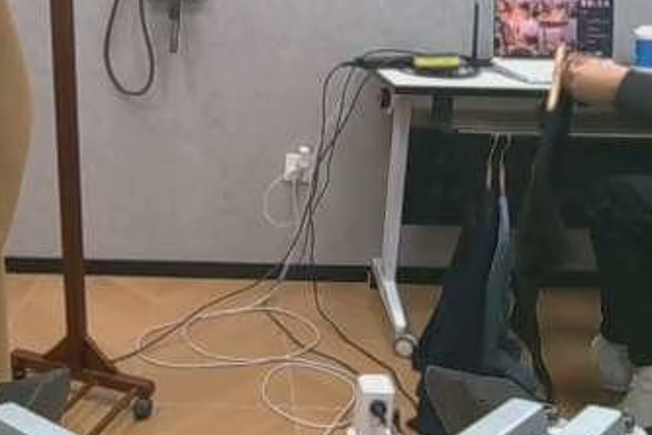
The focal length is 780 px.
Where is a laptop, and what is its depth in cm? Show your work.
Location: (545, 14)
Edges: (494, 30), (611, 30)
Size in the image = 611 - 494 = 117 px
Actual size ≈ 33.6 cm
Distance = focal length · actual size / size in the image = 780 · 33.6 / 117 = 224.0 cm
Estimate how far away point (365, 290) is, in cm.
253.4
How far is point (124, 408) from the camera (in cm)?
184.1
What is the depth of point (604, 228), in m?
1.707
